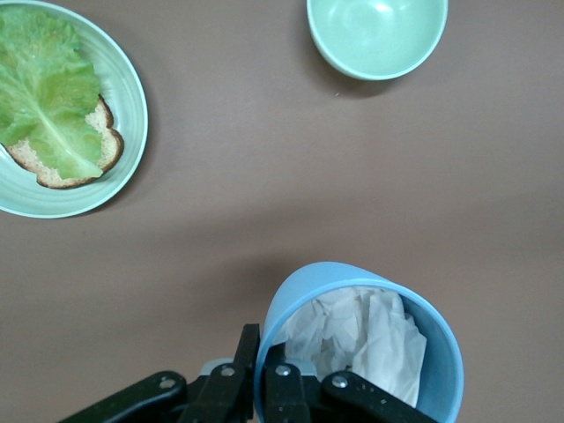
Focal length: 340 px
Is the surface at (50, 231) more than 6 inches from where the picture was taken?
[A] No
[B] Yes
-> B
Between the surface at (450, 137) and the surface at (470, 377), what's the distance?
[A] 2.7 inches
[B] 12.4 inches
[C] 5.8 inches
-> B
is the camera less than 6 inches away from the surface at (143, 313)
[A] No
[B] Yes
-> A
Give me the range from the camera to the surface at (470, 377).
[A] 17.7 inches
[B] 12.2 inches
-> A
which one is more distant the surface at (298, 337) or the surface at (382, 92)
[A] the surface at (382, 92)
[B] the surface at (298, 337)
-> A
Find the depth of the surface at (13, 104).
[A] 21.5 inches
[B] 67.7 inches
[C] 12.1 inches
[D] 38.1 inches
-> C
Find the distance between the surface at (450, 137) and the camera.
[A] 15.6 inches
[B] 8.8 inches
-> A
